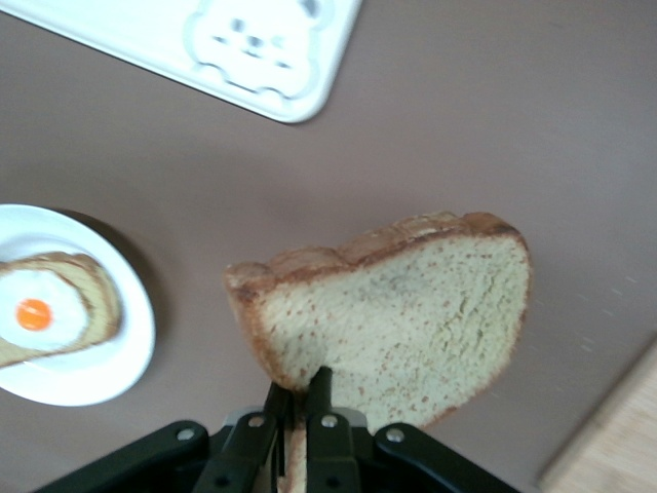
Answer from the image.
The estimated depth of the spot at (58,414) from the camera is 0.482m.
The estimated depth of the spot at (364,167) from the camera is 0.371m.
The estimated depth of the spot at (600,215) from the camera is 0.376m.
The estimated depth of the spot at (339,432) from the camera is 0.112m.
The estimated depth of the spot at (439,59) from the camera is 0.339m.
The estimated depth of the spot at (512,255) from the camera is 0.171m.
